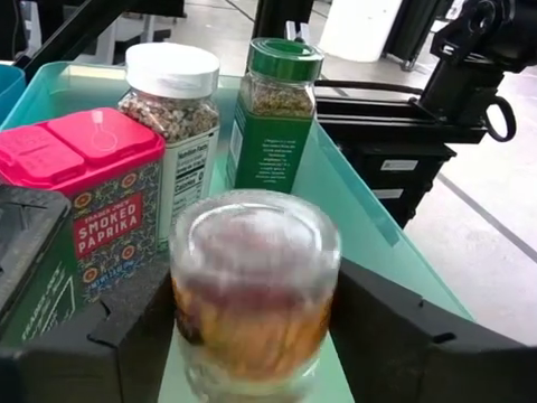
Question: In image pixels, stepping by dx = x of the white-capped spice jar at pixel [170, 112] minus x of the green-capped herb jar at pixel [279, 112] moves you which way, left or right?
1) left
2) right
Answer: 1

Question: If the arm adds an item to the left end of the row formed by the green-capped herb jar at pixel [279, 112] and the white-capped spice jar at pixel [170, 112], which one does it go next to, the white-capped spice jar at pixel [170, 112] or the green-capped herb jar at pixel [279, 112]?
1) the green-capped herb jar
2) the white-capped spice jar
Answer: 2

